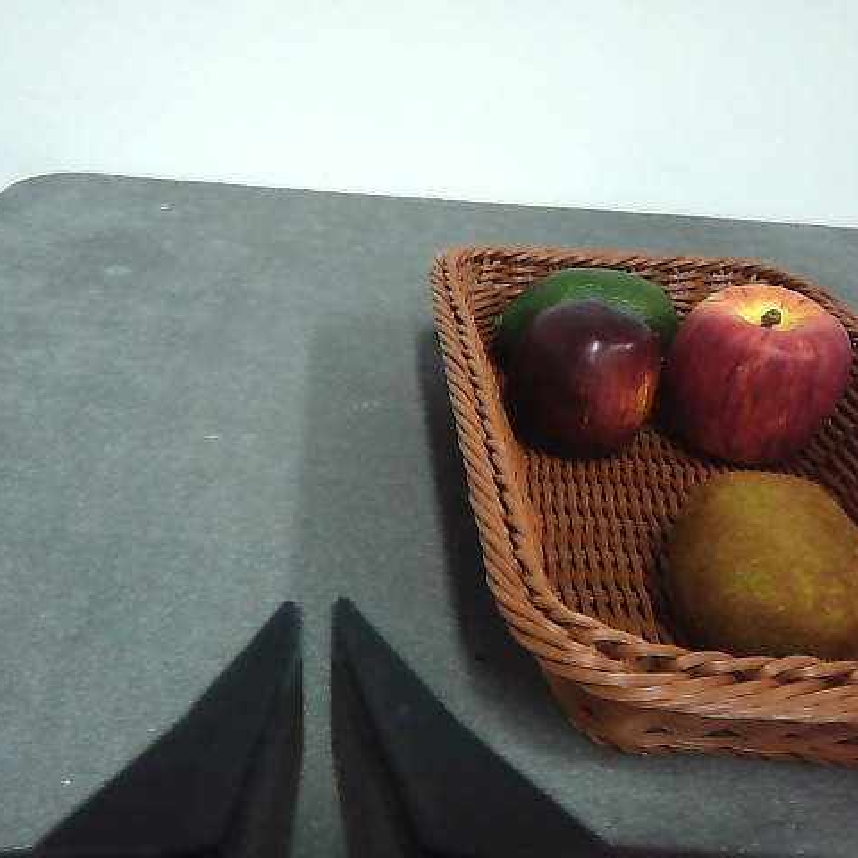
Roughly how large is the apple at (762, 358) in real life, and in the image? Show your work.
Real size ≈ 7.9 cm
Endpoints: (725, 459), (788, 288)
Size in pixels = √((788 − 725)² + (459 − 288)²) = 182 px
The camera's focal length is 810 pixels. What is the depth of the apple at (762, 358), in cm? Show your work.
Distance = focal length × real size / size in pixels = 810 × 7.9 / 182 = 35.2 cm
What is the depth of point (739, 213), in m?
0.710
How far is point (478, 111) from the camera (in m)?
0.667
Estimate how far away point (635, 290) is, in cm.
38.5
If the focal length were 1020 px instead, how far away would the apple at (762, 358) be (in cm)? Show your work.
Distance = focal length × real size / size in pixels = 1020 × 7.9 / 182 = 44.3 cm
